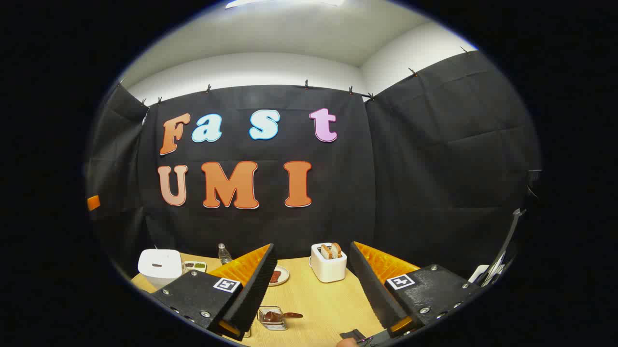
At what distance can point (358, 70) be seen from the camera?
4.855 ft

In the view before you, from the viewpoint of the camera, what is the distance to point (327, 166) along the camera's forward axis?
3.257 feet

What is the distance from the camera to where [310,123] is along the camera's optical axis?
3.229 feet

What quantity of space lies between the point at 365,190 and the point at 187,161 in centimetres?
122.3

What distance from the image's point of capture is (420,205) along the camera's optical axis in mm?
703

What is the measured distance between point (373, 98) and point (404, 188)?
878mm

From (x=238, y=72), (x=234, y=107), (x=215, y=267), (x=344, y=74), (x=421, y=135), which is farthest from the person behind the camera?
(x=344, y=74)

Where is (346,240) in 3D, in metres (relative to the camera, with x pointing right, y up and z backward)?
(0.251, -0.502, -0.980)

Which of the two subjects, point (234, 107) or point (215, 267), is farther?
point (234, 107)

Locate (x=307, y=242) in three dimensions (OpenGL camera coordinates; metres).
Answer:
(-0.024, -0.481, -0.917)

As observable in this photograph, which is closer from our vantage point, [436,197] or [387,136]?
[436,197]

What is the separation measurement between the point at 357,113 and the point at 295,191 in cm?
83.5

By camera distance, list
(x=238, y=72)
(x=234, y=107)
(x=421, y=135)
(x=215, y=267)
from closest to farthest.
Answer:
(x=215, y=267), (x=421, y=135), (x=234, y=107), (x=238, y=72)

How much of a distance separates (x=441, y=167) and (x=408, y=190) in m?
0.26

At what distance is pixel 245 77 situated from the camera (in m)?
1.00

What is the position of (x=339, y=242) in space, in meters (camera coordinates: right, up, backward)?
(0.194, -0.514, -0.967)

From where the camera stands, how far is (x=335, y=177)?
0.99 metres

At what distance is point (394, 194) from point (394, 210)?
12.1cm

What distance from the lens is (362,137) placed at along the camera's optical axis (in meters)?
1.07

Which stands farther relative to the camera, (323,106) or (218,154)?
(323,106)

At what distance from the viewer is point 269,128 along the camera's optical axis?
899 mm

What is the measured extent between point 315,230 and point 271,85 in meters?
1.19

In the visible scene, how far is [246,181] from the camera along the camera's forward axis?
0.84 m
